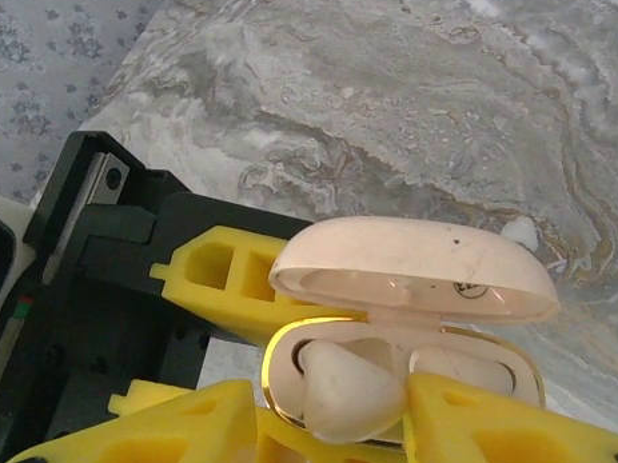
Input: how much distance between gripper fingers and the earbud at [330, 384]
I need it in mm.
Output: 6 mm
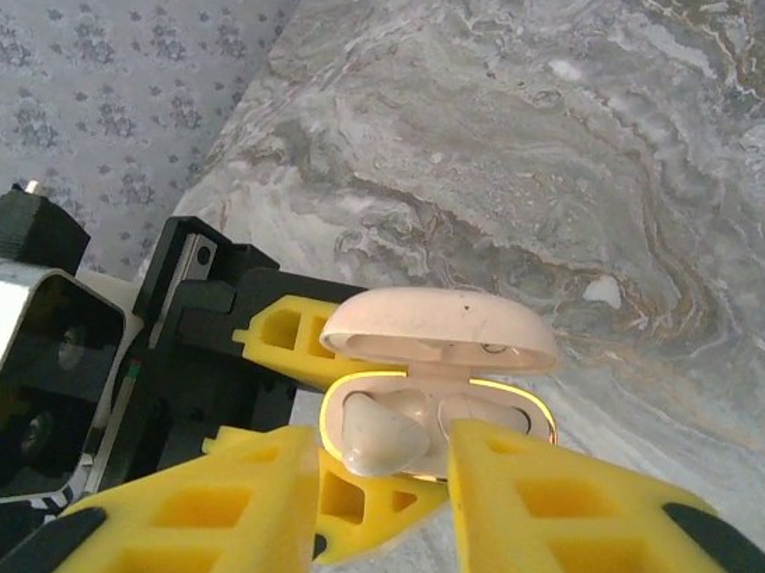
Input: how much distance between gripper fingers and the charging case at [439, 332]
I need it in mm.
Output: 28 mm
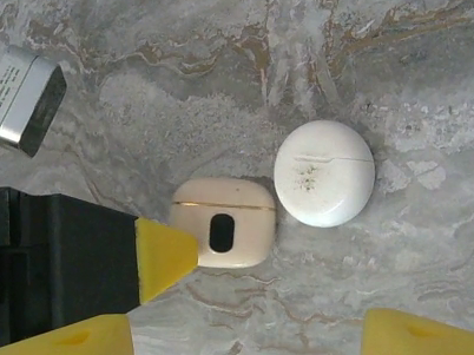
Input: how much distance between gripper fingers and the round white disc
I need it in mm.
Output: 121 mm
